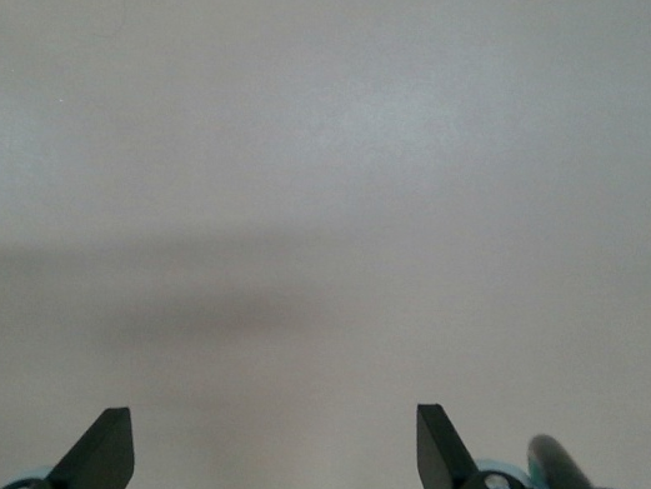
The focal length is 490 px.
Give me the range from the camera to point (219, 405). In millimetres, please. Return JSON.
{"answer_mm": 638}
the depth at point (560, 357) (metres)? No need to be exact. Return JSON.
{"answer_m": 0.64}
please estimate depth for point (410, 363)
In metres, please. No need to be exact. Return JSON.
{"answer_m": 0.64}
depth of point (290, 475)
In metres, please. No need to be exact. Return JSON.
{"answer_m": 0.66}
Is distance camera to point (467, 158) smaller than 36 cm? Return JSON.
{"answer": false}
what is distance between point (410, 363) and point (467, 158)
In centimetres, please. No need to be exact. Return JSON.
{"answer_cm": 27}
